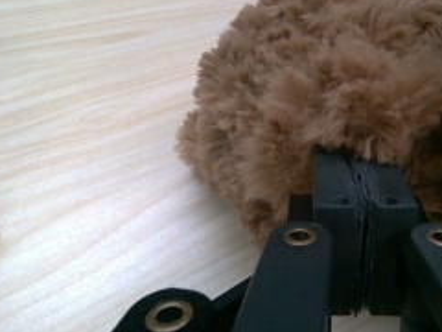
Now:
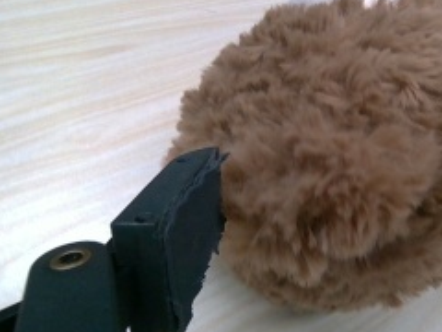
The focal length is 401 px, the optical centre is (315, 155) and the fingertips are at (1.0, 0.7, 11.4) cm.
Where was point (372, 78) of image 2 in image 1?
[396, 18]
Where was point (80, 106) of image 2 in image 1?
[93, 88]
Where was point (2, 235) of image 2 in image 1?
[18, 209]
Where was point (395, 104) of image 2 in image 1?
[419, 42]
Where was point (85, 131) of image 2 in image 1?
[99, 112]
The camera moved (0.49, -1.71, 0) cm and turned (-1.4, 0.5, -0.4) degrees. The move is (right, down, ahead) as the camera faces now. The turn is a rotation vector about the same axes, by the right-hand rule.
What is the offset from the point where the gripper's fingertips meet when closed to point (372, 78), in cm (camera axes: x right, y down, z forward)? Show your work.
Same point in image 1: (396, 18)
Lens distortion: small
Without the rotation = (396, 18) rotated by (1.4, -0.5, 0.4) degrees = (394, 8)
Parallax in y = 8 − 78 = -70 px
Pixels from centre = 8 − 155 = -147 px
Depth = (focal length × move down − pixels from centre × move ahead) ÷ parallax = (401 × (-1.71) − (-147) × 0) ÷ (-70) = (-685.71 − 0) ÷ (-70) = -685.71 ÷ (-70) = 9.8 cm
Right of the camera = (x − centre x) × depth ÷ focal length = (372 − 315) × 9.8 ÷ 401 = 1.4 cm
Down from the camera = (y − centre y) × depth ÷ focal length = (78 − 155) × 9.8 ÷ 401 = -1.9 cm
From the fingertips = (right, down, depth) − fingertips = (1.4, -1.9, 9.8) − (1.0, 0.7, 11.4) = (0.4, -2.6, -1.6) cm
Would the fingertips close on that exact spot? no
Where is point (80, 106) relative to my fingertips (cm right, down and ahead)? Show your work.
Same point in image 1: (93, 88)
Lens distortion: small
Without the rotation = (93, 88) rotated by (1.4, -0.5, 0.4) degrees = (88, 76)
Parallax in y = 76 − 106 = -30 px
Pixels from centre = 76 − 155 = -79 px
Depth = (focal length × move down − pixels from centre × move ahead) ÷ parallax = (401 × (-1.71) − (-79) × 0) ÷ (-30) = (-685.71 − 0) ÷ (-30) = -685.71 ÷ (-30) = 22.9 cm
Right of the camera = (x − centre x) × depth ÷ focal length = (80 − 315) × 22.9 ÷ 401 = -13.4 cm
Down from the camera = (y − centre y) × depth ÷ focal length = (106 − 155) × 22.9 ÷ 401 = -2.8 cm
From the fingertips = (right, down, depth) − fingertips = (-13.4, -2.8, 22.9) − (1.0, 0.7, 11.4) = (-14.4, -3.5, 11.5) cm
Would the fingertips close on that exact spot? no
